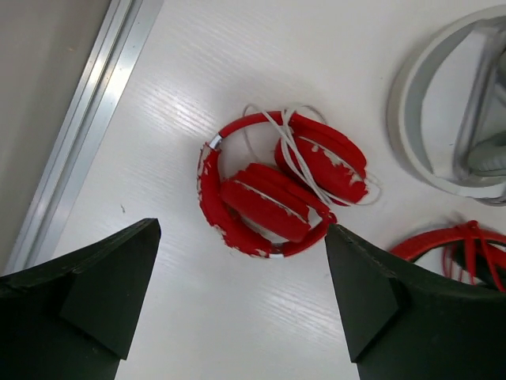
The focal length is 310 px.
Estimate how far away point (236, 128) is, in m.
0.295
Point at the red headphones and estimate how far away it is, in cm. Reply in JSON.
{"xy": [264, 194], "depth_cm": 27.0}
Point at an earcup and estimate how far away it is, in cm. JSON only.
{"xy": [487, 156], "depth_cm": 30.3}
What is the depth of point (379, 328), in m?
0.086
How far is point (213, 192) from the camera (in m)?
0.298
